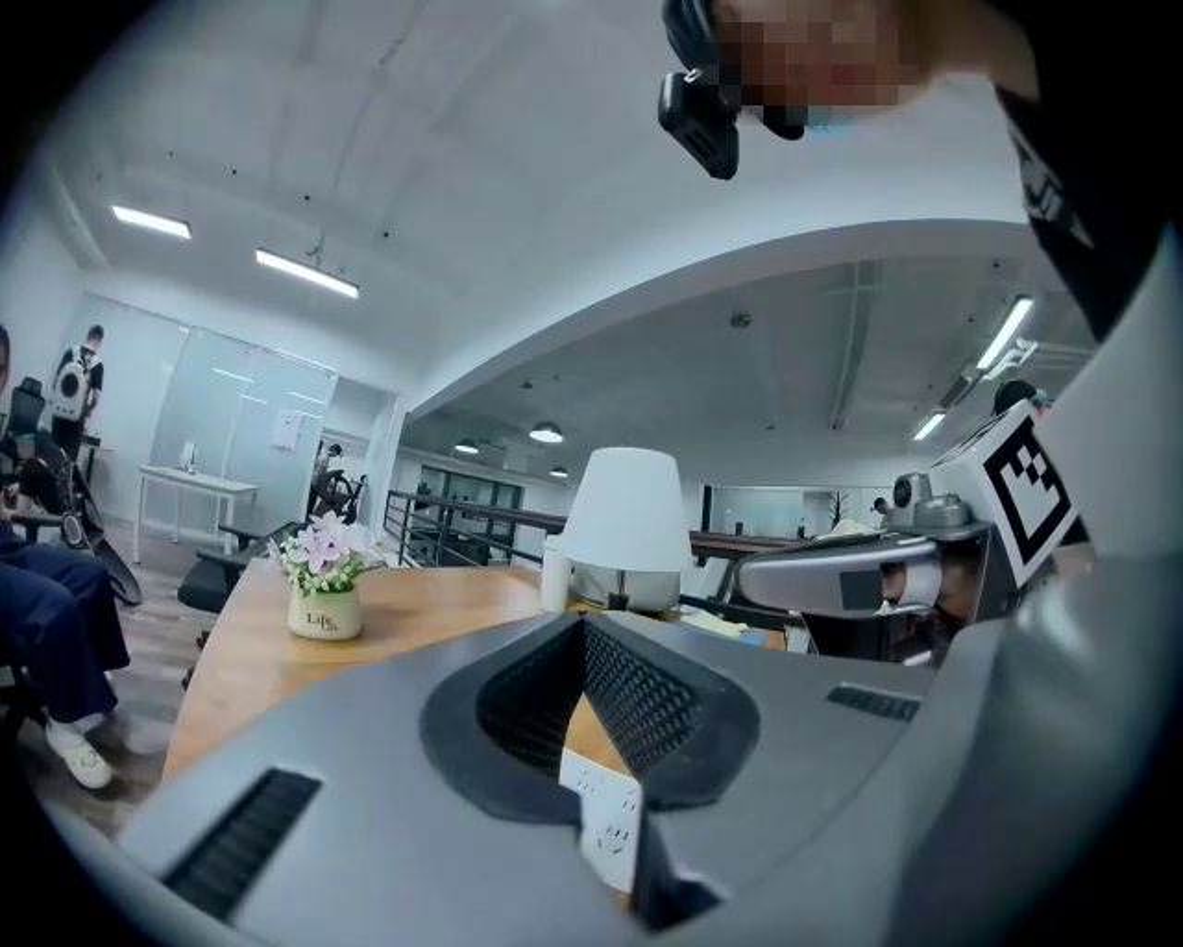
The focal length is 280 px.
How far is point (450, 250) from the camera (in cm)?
242.3
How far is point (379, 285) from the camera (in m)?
2.75
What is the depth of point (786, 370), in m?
3.00
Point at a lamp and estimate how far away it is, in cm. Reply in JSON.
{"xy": [625, 524], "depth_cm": 36.1}
